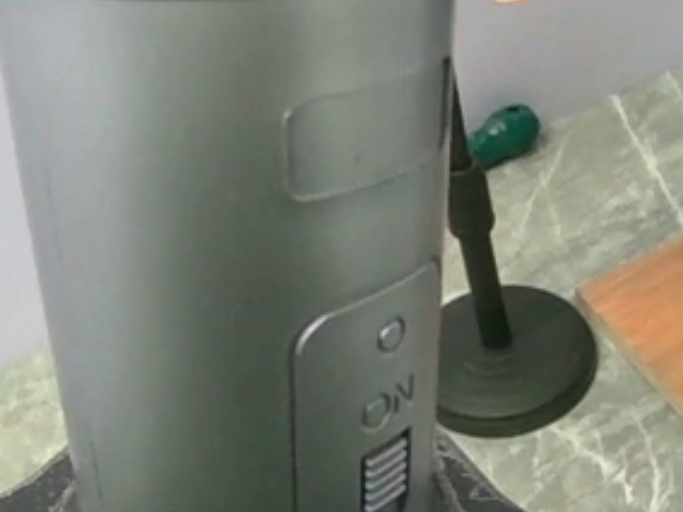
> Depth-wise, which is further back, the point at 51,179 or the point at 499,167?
That's the point at 499,167.
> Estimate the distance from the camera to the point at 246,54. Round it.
7 cm.
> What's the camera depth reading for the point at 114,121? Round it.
Somewhere near 8 cm.
